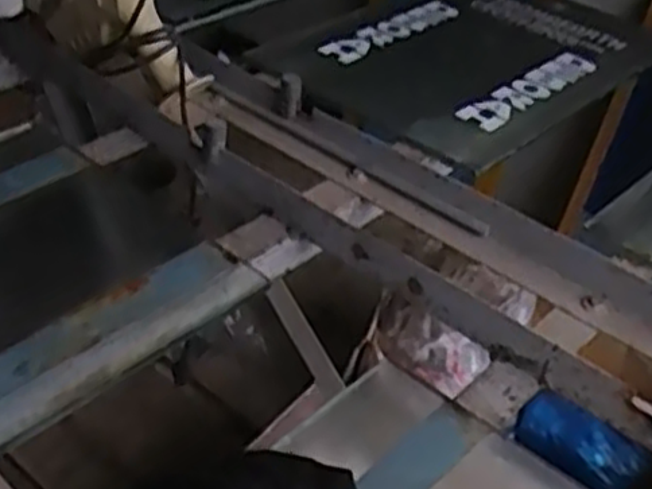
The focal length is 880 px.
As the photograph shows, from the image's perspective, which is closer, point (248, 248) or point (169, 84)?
point (248, 248)

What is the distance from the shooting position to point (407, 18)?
5.254ft

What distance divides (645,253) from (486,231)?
186 mm

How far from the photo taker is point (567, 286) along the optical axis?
97.2cm

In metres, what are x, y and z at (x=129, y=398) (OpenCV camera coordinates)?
(-0.424, 0.332, 1.873)

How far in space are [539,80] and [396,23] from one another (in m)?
0.31

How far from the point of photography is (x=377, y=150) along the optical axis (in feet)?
3.68

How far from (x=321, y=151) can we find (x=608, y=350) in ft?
1.51

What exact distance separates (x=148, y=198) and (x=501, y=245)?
0.92 metres

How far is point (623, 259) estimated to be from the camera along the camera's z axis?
1.02 meters

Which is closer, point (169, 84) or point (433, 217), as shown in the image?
point (433, 217)

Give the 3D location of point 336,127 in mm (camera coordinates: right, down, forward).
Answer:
(13, -153, 1154)

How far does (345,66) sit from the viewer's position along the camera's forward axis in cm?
142.5

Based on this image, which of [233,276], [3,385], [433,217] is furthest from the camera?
[433,217]

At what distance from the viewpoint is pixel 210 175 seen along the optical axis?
1078 mm

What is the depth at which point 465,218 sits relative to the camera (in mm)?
1038

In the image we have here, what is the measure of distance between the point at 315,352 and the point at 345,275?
125.3 cm

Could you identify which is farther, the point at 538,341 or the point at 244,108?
the point at 244,108

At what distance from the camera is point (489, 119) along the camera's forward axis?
1.28 m

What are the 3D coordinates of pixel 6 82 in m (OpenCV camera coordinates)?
(-0.506, -0.256, 1.369)

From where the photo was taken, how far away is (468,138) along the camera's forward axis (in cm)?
125.5

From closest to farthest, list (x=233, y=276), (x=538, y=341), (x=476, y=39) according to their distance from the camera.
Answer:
(x=538, y=341), (x=233, y=276), (x=476, y=39)

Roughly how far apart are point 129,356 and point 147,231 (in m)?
1.00
